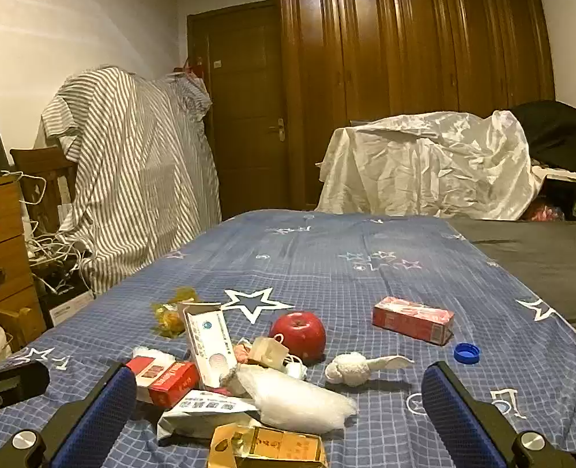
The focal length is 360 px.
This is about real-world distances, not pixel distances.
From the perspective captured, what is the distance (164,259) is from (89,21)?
6.024ft

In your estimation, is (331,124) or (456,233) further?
(331,124)

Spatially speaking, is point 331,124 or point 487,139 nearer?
point 487,139

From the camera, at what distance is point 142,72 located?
7.408 feet

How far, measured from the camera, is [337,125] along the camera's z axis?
2171mm

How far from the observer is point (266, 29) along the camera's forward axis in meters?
2.58

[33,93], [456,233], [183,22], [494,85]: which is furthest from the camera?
[183,22]

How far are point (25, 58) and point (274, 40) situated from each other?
1.92m

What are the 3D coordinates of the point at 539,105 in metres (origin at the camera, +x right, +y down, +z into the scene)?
(1.469, -0.788, 1.597)

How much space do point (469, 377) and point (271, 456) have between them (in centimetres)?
26.8

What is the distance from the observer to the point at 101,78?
148.2cm

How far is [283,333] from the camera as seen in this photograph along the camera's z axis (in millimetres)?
427

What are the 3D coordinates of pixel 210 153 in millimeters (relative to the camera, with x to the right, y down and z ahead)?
(-597, -634, 2679)

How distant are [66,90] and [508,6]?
279.7 cm

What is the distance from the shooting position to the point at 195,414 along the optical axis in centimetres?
29.3

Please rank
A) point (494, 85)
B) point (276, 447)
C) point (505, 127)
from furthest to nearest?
point (494, 85), point (505, 127), point (276, 447)

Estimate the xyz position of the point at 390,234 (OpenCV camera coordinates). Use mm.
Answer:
(325, -2, 1099)

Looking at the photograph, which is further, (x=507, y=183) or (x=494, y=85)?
(x=494, y=85)

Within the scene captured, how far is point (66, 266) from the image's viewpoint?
1173 millimetres

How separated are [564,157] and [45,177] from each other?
8.336 ft

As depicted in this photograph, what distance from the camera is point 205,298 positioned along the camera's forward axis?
0.64 m

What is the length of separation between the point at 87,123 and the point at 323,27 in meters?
1.57

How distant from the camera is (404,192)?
166.1 centimetres
